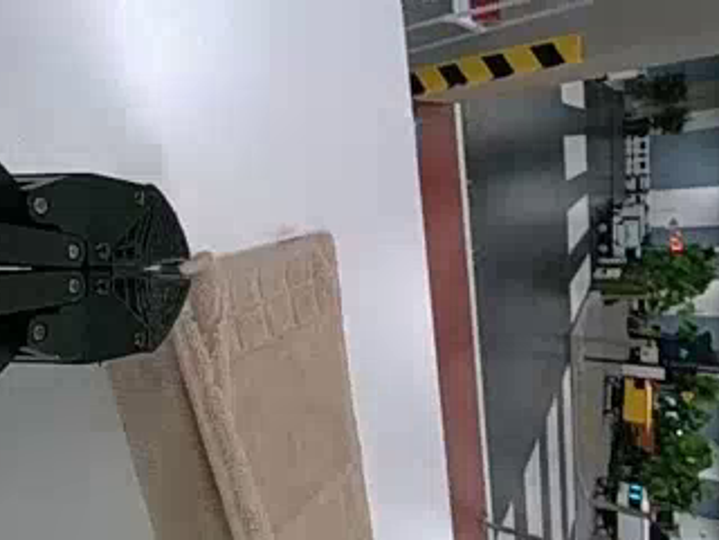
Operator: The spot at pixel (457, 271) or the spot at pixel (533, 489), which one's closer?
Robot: spot at pixel (457, 271)
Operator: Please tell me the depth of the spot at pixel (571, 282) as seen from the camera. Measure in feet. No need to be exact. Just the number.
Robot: 21
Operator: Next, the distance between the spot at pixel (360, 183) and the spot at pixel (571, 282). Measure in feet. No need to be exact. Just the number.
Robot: 22
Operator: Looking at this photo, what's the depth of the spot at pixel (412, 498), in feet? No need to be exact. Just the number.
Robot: 2
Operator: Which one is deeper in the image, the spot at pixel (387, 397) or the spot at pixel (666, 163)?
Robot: spot at pixel (666, 163)
